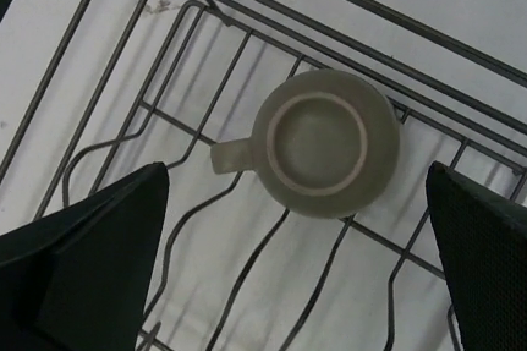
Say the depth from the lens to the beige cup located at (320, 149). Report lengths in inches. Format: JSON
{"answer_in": 7.3}

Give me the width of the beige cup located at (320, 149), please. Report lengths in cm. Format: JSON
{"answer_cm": 5.8}

